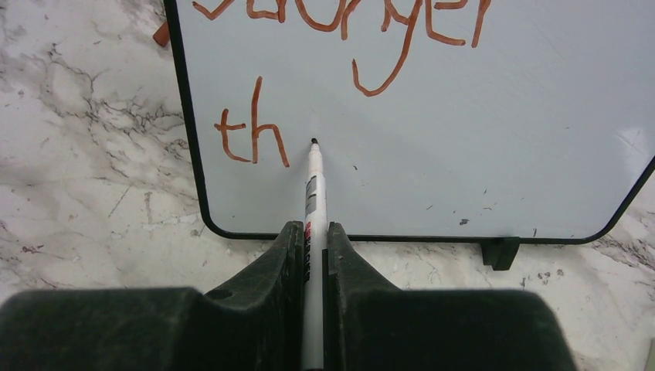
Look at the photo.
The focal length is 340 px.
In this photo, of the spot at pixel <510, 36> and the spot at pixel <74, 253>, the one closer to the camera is the spot at pixel <510, 36>.
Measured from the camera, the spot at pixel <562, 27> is 16.8 centimetres away.
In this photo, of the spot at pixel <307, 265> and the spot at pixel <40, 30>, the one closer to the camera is the spot at pixel <307, 265>.
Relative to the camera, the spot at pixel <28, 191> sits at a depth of 25.6 centimetres.
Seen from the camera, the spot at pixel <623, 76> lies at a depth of 18.3 centimetres.
